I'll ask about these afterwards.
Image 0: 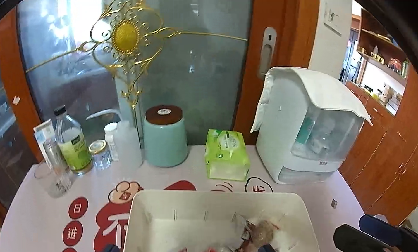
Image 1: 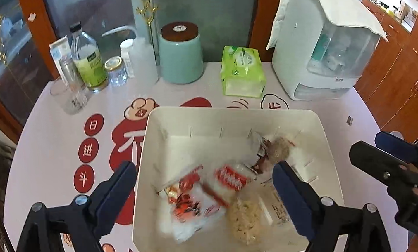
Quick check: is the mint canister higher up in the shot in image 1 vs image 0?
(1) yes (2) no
(1)
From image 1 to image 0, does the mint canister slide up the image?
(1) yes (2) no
(2)
